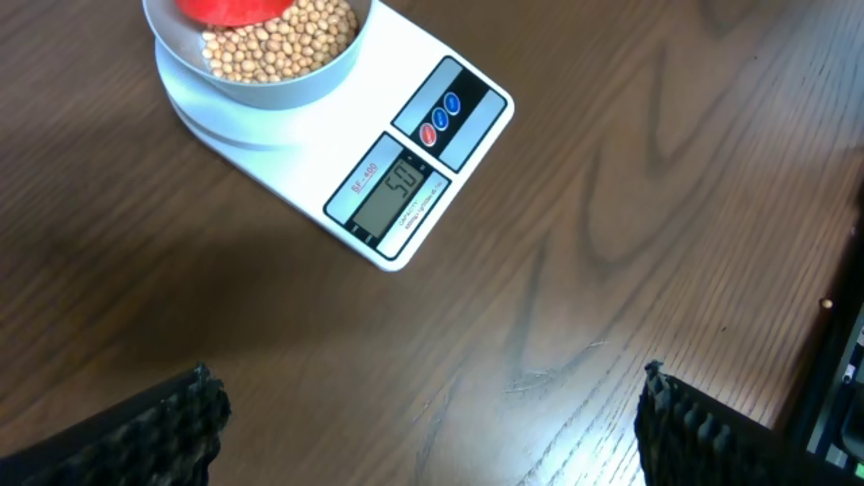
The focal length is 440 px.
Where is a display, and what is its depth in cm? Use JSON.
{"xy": [400, 184], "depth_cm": 28.2}
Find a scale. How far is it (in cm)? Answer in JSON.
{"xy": [367, 155], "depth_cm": 28.0}
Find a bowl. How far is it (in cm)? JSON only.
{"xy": [284, 95], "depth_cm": 23.3}
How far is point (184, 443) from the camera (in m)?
0.084
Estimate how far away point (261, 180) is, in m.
0.269
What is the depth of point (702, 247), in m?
0.317
